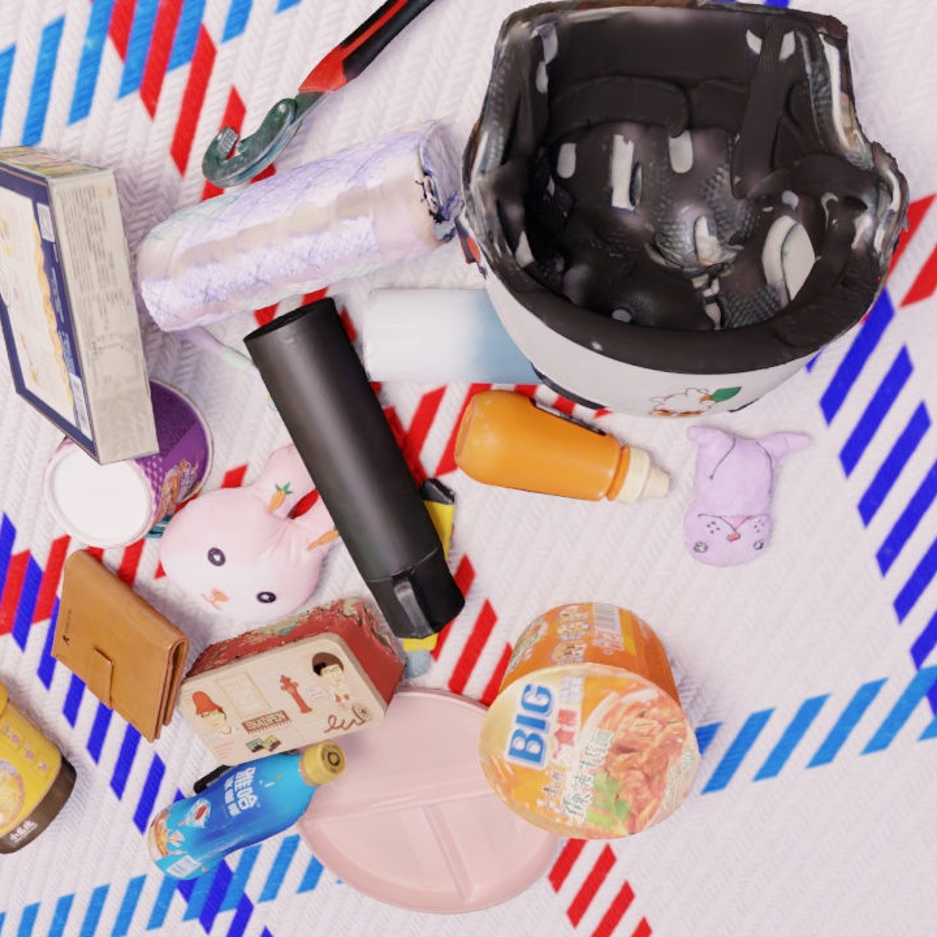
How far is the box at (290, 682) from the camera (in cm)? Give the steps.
Edges: (186, 721), (398, 644)
Actual size across the view ≈ 17.7 cm
Apparent size = √((398 - 186)² + (721 - 644)²) = 226 px
Focal length ≈ 1190 px
Distance = focal length · actual size / apparent size = 1190 · 17.7 / 226 = 93.2 cm
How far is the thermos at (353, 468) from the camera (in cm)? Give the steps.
Edges: (287, 313), (435, 634)
Actual size across the view ≈ 24.6 cm
Apparent size = √((435 - 287)² + (634 - 313)²) = 353 px
Distance = focal length · actual size / apparent size = 1190 · 24.6 / 353 = 82.9 cm
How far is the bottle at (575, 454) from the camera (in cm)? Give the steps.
Edges: (455, 441), (671, 480)
Actual size across the view ≈ 15.2 cm
Apparent size = √((671 - 455)² + (480 - 441)²) = 219 px
Distance = focal length · actual size / apparent size = 1190 · 15.2 / 219 = 82.6 cm
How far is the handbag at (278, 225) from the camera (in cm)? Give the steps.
Edges: (138, 286), (460, 175)
Actual size across the view ≈ 21.4 cm
Apparent size = √((460 - 138)² + (286 - 175)²) = 341 px
Distance = focal length · actual size / apparent size = 1190 · 21.4 / 341 = 74.7 cm
